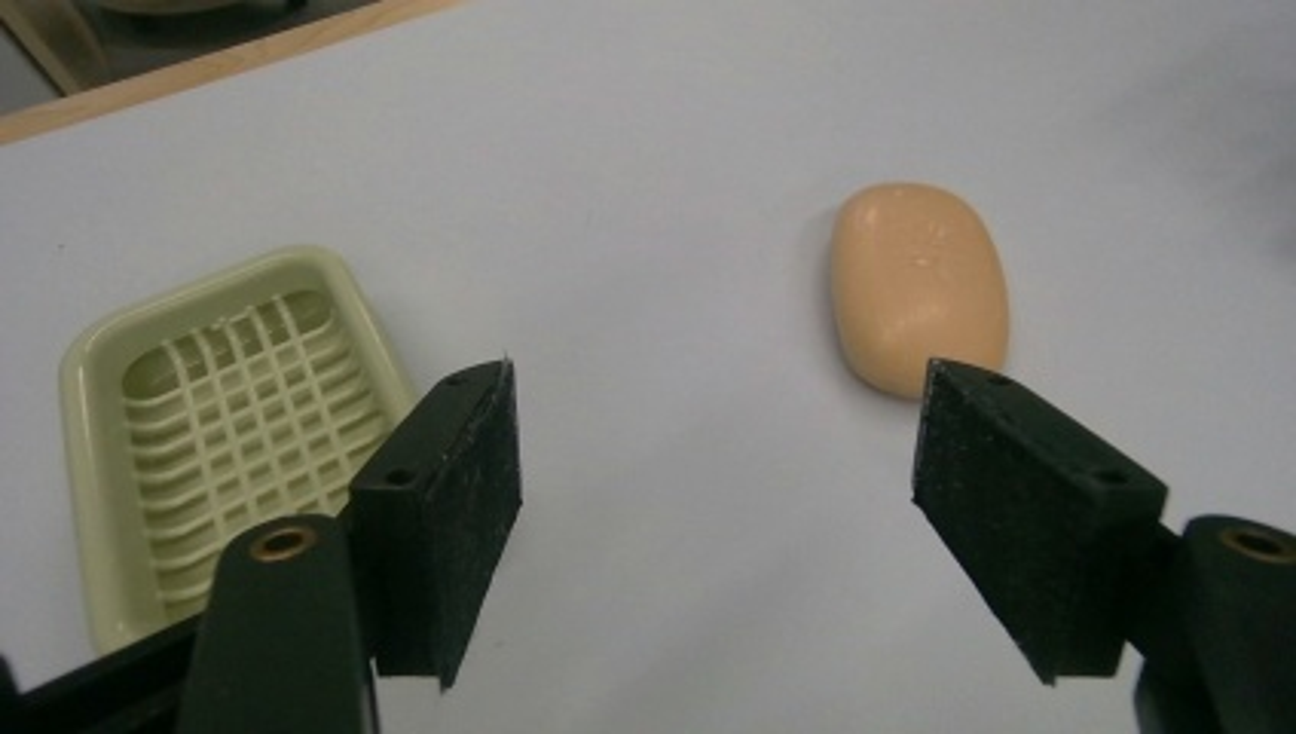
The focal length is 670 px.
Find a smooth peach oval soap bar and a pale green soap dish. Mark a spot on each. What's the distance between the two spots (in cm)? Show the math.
Smooth peach oval soap bar: pixel (921, 292), depth: about 21.2 cm
Pale green soap dish: pixel (239, 392), depth: about 20.3 cm
Difference across the image: about 21.6 cm
Depth difference = 21.2 - 20.3 = 0.9 cm
Straight-line distance = sqrt(difference across the image^2 + depth difference^2) = sqrt(21.6^2 + 0.9^2) = 21.6 cm
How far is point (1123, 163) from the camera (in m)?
0.281
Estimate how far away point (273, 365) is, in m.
0.209
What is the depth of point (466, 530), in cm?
7.9
